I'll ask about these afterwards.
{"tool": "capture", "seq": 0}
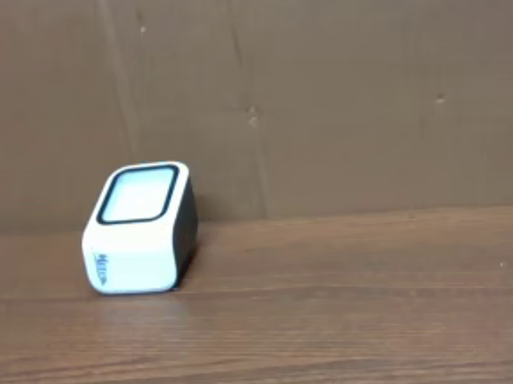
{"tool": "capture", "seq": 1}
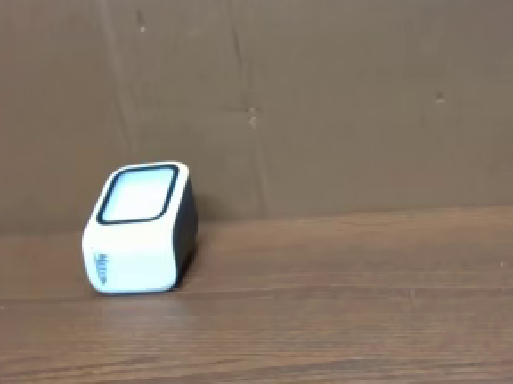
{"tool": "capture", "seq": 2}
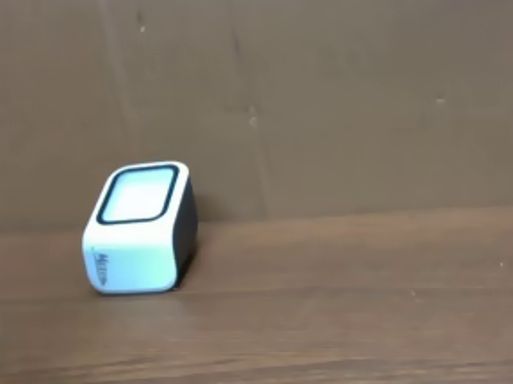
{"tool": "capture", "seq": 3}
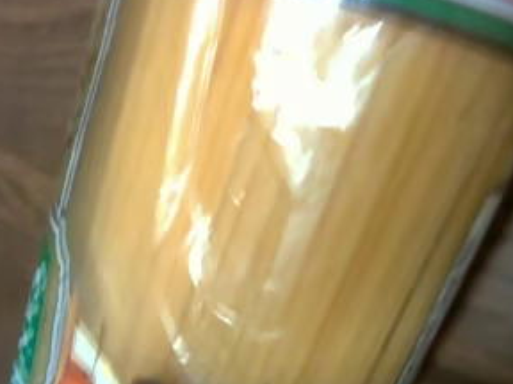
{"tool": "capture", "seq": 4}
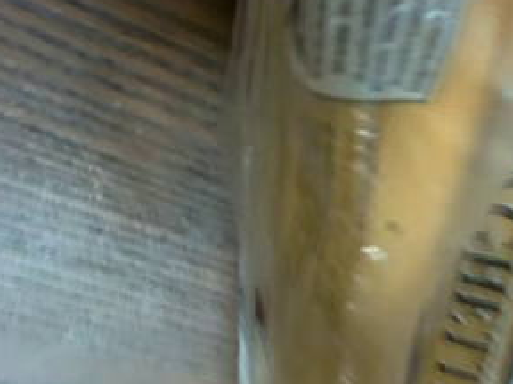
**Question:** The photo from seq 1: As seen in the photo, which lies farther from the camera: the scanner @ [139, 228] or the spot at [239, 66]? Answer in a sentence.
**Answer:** Looking at the scanner @ [139, 228] and the spot at [239, 66], the one further back is the spot at [239, 66].

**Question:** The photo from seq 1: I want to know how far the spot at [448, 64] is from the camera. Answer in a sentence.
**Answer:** Seen from the camera, the spot at [448, 64] lies at a depth of 55.9 centimeters.

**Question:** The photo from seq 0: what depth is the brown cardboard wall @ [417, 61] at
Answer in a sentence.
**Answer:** The distance from the camera to the brown cardboard wall @ [417, 61] is 56.5 centimeters.

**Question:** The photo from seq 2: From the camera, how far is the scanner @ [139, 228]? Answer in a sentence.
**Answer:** Along the camera's viewing axis, the scanner @ [139, 228] is 53.0 centimeters out.

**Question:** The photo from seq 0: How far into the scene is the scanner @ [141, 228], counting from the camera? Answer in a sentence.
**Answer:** The camera sees the scanner @ [141, 228] at a depth of 52.9 centimeters.

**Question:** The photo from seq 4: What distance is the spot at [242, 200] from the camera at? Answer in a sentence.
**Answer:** Along the camera's viewing axis, the spot at [242, 200] is 11.9 centimeters out.

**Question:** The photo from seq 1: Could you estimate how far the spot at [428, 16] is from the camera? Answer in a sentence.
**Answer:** Seen from the camera, the spot at [428, 16] lies at a depth of 54.8 centimeters.

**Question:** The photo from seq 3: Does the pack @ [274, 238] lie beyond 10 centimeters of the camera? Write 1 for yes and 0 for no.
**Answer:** 0

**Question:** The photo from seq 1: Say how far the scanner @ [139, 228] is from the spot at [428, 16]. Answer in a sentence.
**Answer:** Measured point to point, the scanner @ [139, 228] and the spot at [428, 16] are 33.2 centimeters apart.

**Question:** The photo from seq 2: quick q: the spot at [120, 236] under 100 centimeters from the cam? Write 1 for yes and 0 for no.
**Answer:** 1

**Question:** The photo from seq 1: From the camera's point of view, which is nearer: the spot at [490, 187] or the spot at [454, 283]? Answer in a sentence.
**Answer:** Out of the spot at [490, 187] and the spot at [454, 283], closest to the camera is the spot at [454, 283].

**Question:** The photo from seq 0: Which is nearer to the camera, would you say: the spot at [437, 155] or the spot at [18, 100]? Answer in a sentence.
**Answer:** Of the spot at [437, 155] and the spot at [18, 100], nearest the camera position is the spot at [437, 155].

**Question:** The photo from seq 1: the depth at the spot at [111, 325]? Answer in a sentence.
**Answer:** Along the camera's viewing axis, the spot at [111, 325] is 49.5 centimeters out.

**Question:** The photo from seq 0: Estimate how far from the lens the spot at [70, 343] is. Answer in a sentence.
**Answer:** The camera sees the spot at [70, 343] at a depth of 47.8 centimeters.

